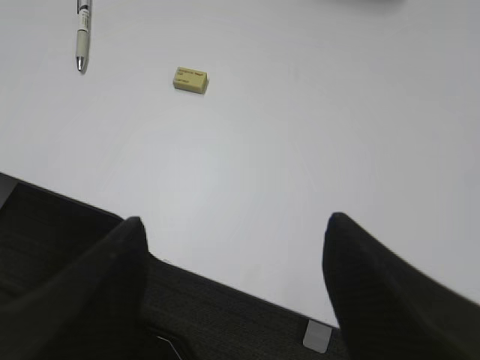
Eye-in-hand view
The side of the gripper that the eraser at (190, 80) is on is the left.
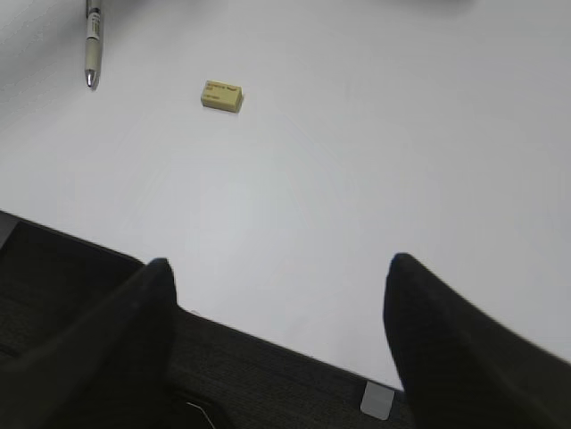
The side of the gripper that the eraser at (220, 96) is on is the left.
